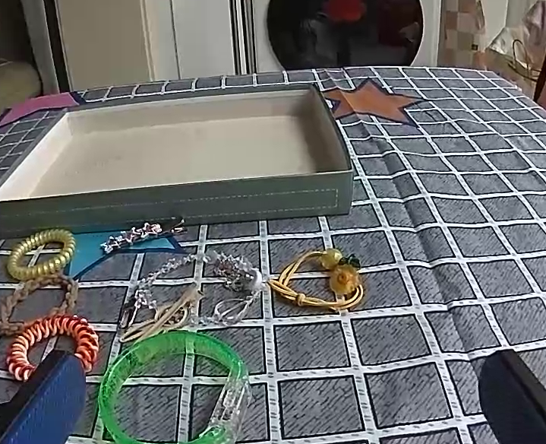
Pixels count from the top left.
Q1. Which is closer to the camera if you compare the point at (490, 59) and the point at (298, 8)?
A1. Should be the point at (490, 59).

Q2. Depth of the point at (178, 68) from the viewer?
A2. Close to 59.1 in.

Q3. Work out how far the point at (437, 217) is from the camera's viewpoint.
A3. The depth is 13.0 in.

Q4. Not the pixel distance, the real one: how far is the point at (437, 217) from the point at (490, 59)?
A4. Straight line: 38.5 in.

